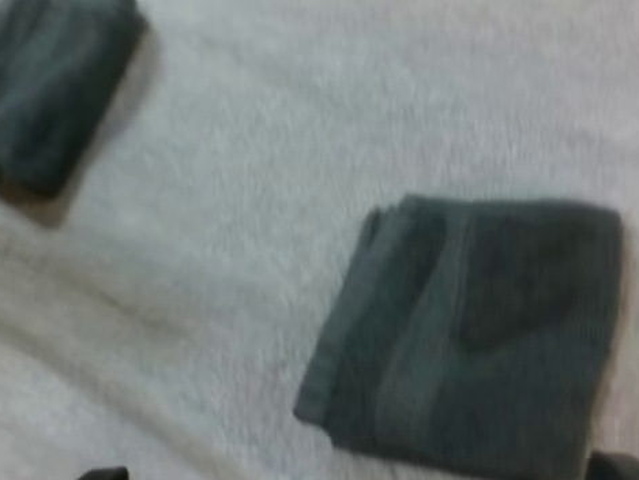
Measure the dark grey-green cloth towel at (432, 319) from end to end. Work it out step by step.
Actual size ≈ 14.8 cm
Edges: (337, 300), (606, 356)
Size in the image = √((606 - 337)² + (356 - 300)²) = 275 px
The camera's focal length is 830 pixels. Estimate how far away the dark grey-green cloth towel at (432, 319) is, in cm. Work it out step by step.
Distance = focal length × actual size / size in the image = 830 × 14.8 / 275 = 44.7 cm
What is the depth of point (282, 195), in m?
0.523
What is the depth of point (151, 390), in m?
0.518
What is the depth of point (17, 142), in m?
0.585
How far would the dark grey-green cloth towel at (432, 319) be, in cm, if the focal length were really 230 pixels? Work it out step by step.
Distance = focal length × actual size / size in the image = 230 × 14.8 / 275 = 12.4 cm
